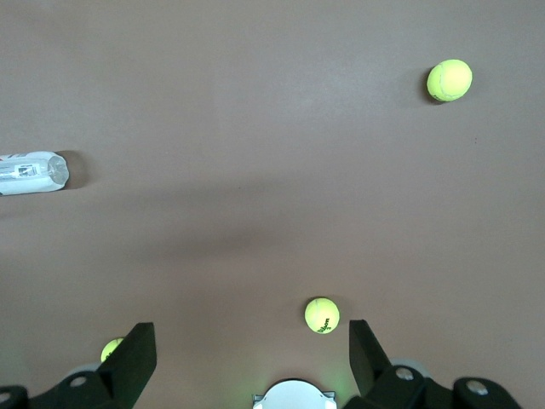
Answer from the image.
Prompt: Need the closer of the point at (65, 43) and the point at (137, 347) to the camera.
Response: the point at (137, 347)

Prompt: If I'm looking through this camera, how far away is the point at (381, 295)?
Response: approximately 27.0 inches

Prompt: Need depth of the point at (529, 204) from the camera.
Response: approximately 24.7 inches

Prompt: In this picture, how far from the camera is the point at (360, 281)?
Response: approximately 26.8 inches

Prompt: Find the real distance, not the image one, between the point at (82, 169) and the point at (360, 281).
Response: approximately 23.8 inches

